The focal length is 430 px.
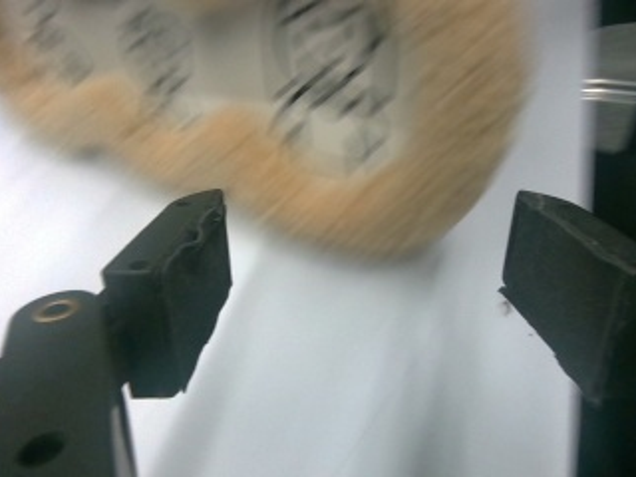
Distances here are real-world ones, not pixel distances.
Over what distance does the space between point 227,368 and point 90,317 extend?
0.317 feet

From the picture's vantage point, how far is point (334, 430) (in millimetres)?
143

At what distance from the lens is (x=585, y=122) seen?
0.663 feet

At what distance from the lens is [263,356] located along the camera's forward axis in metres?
0.163

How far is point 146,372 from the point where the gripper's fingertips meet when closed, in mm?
58

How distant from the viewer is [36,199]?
0.241 meters

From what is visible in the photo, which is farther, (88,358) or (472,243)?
(472,243)

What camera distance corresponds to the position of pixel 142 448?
15.1 centimetres

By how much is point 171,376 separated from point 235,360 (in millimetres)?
85

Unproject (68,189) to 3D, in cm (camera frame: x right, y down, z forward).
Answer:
(-13.6, -2.7, 24.1)

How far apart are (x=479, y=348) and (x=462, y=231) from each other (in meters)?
0.052

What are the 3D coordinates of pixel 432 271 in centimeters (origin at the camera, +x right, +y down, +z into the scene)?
(4.6, 1.3, 17.1)

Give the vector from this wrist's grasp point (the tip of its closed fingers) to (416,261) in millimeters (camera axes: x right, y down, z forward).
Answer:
(30, 14, 68)

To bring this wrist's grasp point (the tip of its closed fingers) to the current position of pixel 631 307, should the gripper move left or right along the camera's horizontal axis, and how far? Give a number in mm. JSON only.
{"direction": "right", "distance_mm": 40}

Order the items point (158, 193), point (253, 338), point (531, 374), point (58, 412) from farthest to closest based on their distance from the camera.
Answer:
point (158, 193) → point (253, 338) → point (531, 374) → point (58, 412)

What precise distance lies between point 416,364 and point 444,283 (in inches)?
1.37

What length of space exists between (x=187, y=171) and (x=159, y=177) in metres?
0.020

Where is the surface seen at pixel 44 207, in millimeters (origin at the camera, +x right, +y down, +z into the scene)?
(-145, -16, 235)

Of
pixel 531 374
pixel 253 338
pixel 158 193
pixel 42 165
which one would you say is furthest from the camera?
pixel 42 165

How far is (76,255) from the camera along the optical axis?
212 millimetres

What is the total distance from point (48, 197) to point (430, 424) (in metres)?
0.224

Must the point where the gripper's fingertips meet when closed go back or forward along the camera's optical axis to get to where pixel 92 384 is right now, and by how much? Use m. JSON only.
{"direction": "back", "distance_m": 0.047}

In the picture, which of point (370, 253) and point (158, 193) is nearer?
point (370, 253)

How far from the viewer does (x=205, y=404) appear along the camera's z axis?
157 mm

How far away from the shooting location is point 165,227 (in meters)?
0.091

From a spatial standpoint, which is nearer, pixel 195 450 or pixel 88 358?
pixel 88 358

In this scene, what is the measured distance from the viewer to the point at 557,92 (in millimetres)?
217
